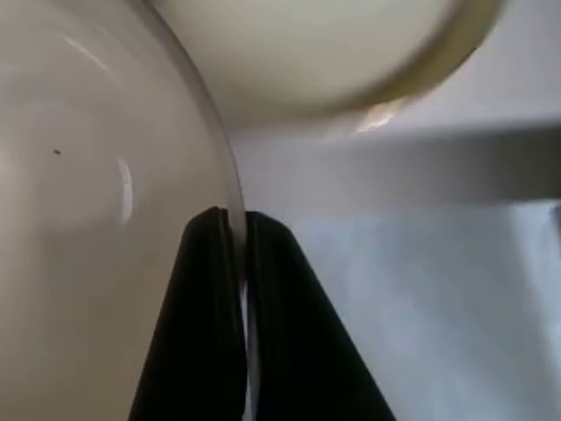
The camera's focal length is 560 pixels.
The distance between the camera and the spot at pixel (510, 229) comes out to 64 cm.
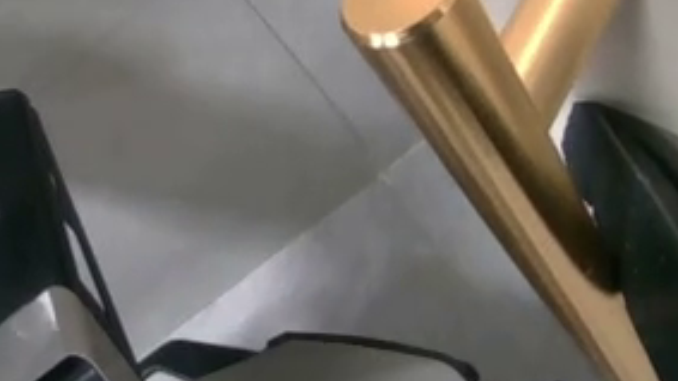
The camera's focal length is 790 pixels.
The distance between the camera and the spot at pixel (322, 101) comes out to 83 cm.
